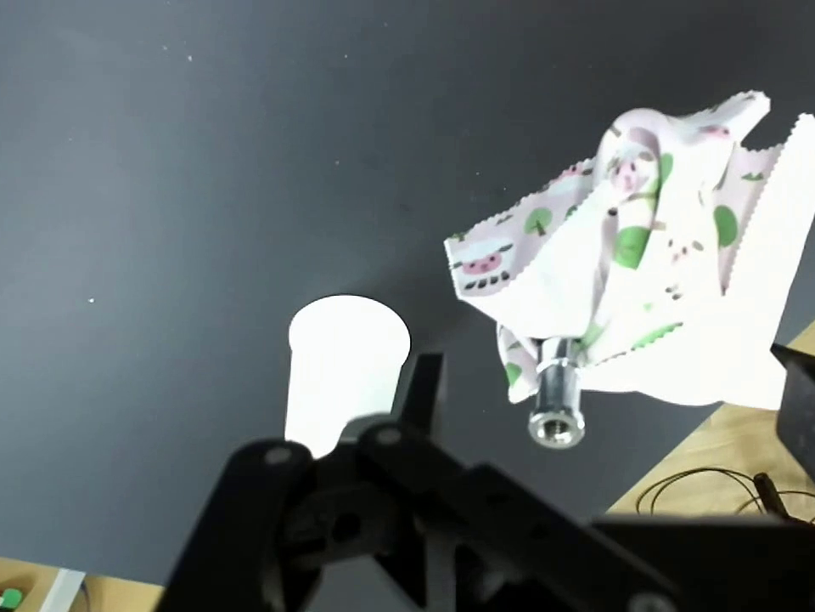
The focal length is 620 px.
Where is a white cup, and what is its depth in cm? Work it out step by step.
Pixel: (347, 332)
Opposite edges: (289, 374), (397, 379)
Span in the image = sqrt((397 - 289)**2 + (379 - 374)**2) = 108 px
True span ~ 7.8 cm
Depth = focal length * true span / span in the image = 620 * 7.8 / 108 = 44.8 cm
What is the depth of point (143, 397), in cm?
50.8
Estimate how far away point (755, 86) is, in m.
0.386
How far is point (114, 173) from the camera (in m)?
0.388
